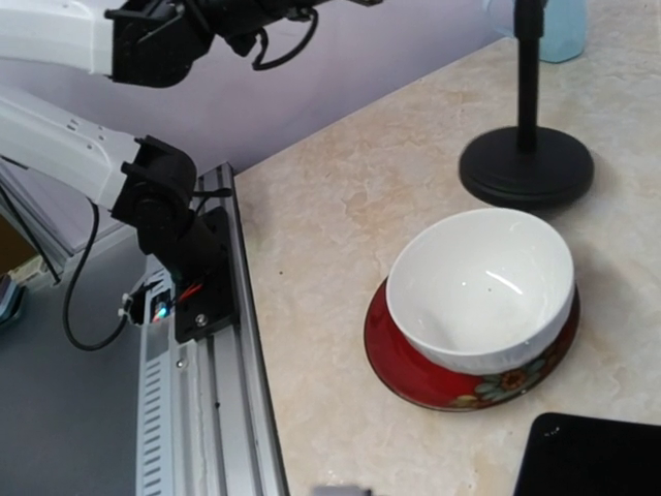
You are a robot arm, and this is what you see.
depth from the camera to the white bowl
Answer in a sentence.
In this image, the depth of the white bowl is roughly 0.371 m.
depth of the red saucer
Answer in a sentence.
In this image, the depth of the red saucer is roughly 0.343 m.
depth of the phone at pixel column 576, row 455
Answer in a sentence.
In this image, the depth of the phone at pixel column 576, row 455 is roughly 0.279 m.
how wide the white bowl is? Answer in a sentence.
To grasp the white bowl, the gripper must open about 0.117 m.
